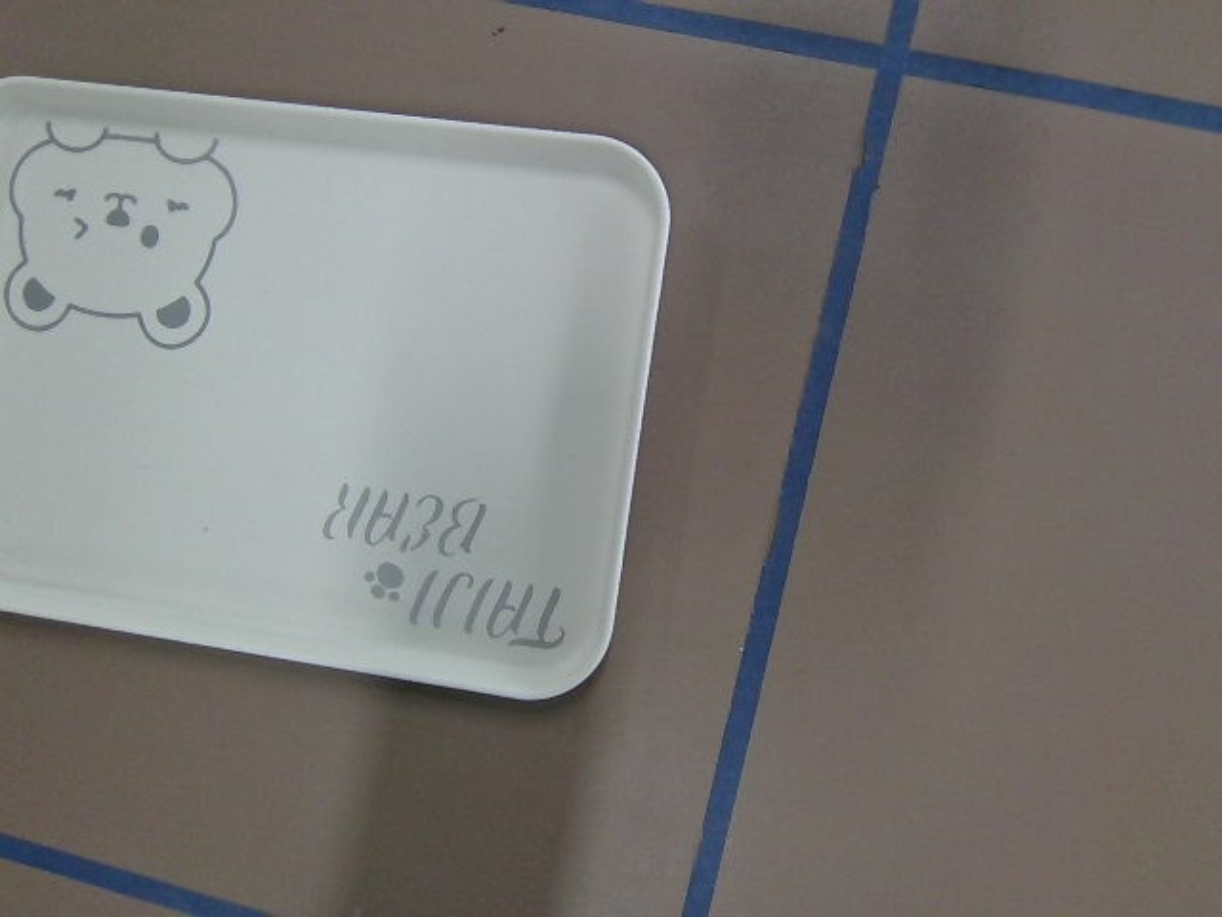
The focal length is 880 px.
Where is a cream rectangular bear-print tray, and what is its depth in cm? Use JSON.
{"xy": [325, 352], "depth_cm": 36.6}
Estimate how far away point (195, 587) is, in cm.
36.8
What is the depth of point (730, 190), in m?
0.354
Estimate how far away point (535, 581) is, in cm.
35.5
